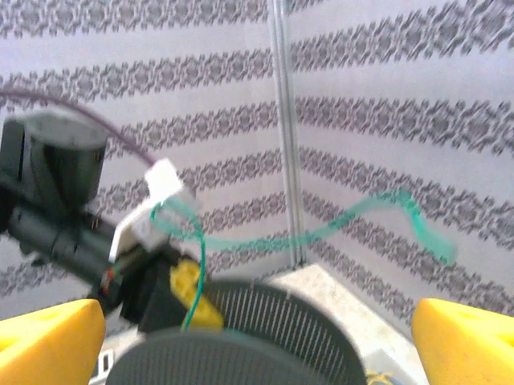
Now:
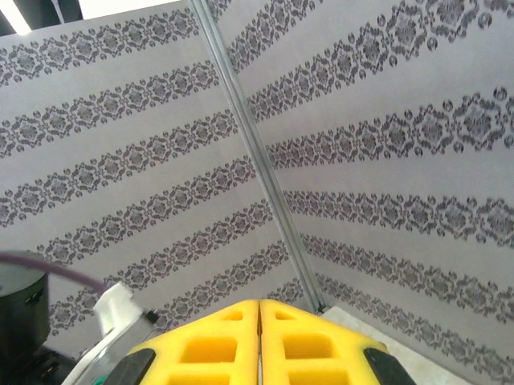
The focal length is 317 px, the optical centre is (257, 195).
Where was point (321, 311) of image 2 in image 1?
[301, 265]
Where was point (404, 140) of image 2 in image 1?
[445, 129]
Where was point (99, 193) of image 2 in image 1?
[123, 100]
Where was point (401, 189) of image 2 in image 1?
[423, 174]
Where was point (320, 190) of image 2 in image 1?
[340, 155]
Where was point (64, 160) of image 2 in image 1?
[96, 57]
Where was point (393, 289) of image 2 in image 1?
[379, 261]
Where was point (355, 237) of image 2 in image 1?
[360, 206]
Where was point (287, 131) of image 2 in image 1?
[325, 89]
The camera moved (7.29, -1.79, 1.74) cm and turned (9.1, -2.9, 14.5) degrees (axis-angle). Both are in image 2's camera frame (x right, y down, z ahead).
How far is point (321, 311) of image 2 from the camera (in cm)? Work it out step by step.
Match in image 1: (301, 265)
Lens distortion: small
Without the rotation = (301, 265) rotated by (-9.1, 2.9, -14.5) degrees = (343, 304)
Shift in x = 343 - 321 = 22 px
Pixels from centre = 343 - 257 = 86 px
Depth = (focal length · move right - pixels from centre · move ahead) / shift = (317 · 7.29 - 86 · 1.74) / 22 = (2310.93 - 149.64) / 22 = 2161.29 / 22 = 98.2 cm
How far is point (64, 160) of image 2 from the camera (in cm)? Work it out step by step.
Match in image 1: (96, 57)
Lens distortion: small
Without the rotation = (96, 57) rotated by (-9.1, 2.9, -14.5) degrees = (101, 154)
Shift in x = 101 - 64 = 37 px
Pixels from centre = 101 - 257 = -156 px
Depth = (focal length · move right - pixels from centre · move ahead) / shift = (317 · 7.29 - (-156) · 1.74) / 37 = (2310.93 - (-271.44)) / 37 = 2582.37 / 37 = 69.8 cm
